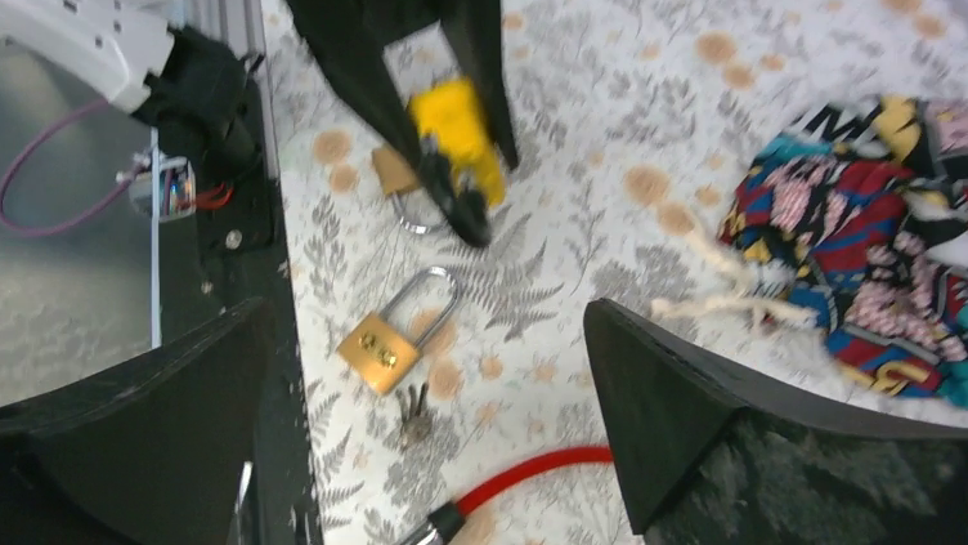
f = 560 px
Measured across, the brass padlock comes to 48 millimeters.
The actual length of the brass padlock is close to 115 millimeters.
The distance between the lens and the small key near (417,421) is 442 millimeters.
